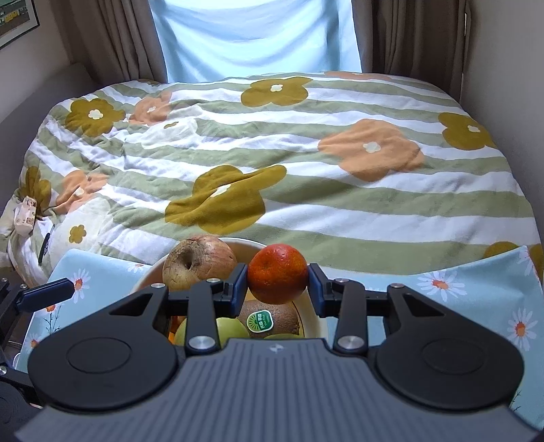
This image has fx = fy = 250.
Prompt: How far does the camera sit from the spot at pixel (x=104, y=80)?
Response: 116.3 centimeters

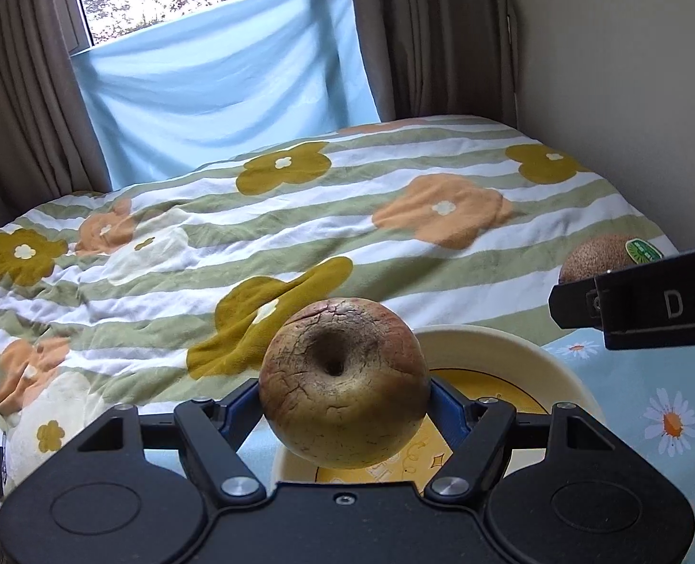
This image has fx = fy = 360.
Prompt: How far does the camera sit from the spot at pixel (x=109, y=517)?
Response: 4.1 centimeters

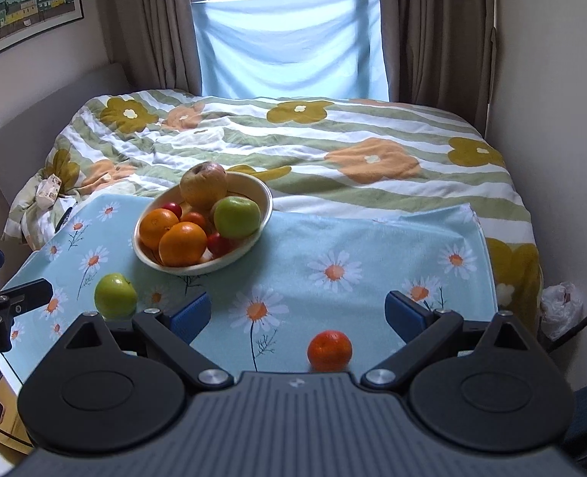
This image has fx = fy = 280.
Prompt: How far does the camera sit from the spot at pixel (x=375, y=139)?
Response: 88.4 centimeters

